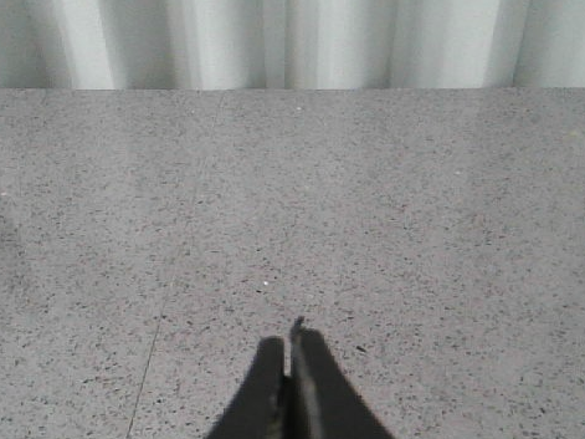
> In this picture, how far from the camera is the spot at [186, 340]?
approximately 367 mm
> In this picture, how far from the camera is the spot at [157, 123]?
approximately 594 mm
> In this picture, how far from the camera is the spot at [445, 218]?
approximately 466 mm
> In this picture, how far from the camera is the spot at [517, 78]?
approximately 688 mm
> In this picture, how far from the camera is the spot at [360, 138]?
approximately 567 mm
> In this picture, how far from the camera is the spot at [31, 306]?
approximately 390 mm
